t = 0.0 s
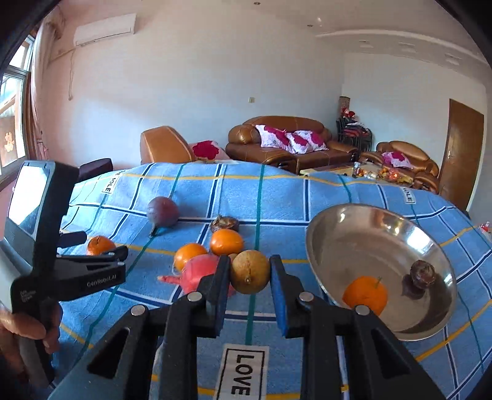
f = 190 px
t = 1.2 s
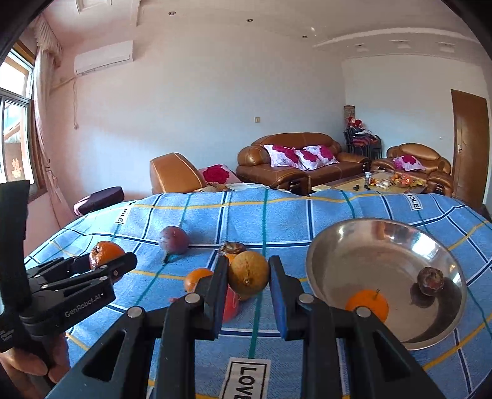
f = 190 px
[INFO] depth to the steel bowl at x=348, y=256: 0.25 metres.
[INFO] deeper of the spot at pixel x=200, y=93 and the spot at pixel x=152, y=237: The spot at pixel x=200, y=93.
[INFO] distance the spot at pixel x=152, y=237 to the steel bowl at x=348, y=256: 0.35 metres.
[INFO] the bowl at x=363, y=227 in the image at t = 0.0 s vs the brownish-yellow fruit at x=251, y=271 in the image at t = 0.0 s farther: The bowl.
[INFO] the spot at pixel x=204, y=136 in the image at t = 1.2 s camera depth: 2.45 metres.
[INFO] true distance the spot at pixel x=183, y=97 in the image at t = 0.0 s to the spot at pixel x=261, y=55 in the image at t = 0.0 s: 1.45 metres.
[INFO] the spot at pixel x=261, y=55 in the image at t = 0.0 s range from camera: 2.20 metres.
